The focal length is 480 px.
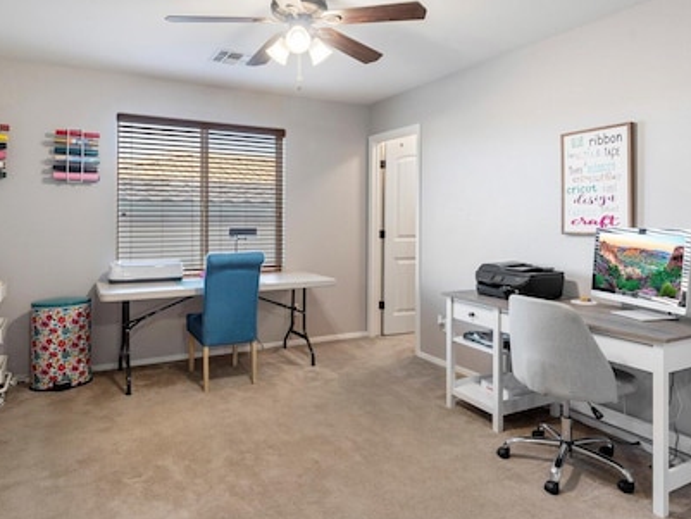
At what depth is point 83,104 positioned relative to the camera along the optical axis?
11.8ft

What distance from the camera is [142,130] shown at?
12.7 feet

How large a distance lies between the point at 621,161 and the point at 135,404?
3.31m

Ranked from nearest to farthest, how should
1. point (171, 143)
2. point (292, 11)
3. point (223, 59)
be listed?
point (292, 11), point (223, 59), point (171, 143)

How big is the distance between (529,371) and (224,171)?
3.00 meters

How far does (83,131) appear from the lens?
3.59 meters

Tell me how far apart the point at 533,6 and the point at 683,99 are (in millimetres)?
901

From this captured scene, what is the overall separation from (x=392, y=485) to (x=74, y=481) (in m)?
1.47

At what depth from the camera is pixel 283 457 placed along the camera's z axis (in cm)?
254

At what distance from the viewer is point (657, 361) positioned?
7.04 feet

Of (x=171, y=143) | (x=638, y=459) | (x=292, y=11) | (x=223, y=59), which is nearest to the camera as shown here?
(x=292, y=11)

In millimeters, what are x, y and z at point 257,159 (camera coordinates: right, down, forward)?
(-824, -936, 4404)

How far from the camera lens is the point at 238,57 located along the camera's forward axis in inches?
132

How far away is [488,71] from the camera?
3553 millimetres

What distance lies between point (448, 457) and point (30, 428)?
2353mm

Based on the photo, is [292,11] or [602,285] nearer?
[292,11]

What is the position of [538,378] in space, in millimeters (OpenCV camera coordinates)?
(914, 559, 2407)

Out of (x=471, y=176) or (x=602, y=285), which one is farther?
(x=471, y=176)

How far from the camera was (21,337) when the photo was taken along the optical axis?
3498 mm

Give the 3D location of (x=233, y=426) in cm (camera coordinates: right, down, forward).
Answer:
(-67, 97, 288)

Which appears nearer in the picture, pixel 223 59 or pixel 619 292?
pixel 619 292

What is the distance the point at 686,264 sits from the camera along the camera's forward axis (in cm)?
231

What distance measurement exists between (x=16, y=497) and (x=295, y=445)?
129 centimetres
